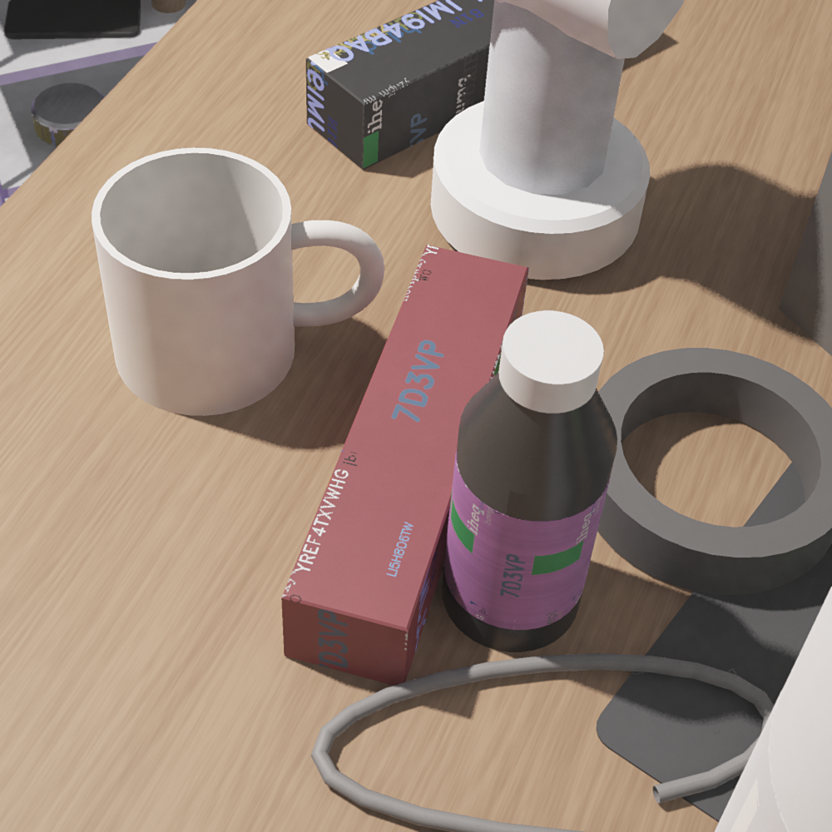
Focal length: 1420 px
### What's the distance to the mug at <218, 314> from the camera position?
52.9 cm.

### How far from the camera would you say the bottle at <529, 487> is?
43.5 cm.

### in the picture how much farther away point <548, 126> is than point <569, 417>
16.0 cm.

